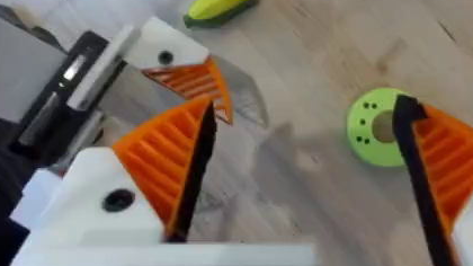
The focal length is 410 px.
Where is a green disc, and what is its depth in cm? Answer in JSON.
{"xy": [368, 124], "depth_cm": 44.9}
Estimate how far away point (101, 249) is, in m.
0.123
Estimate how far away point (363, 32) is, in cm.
47.5
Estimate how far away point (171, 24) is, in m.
0.484
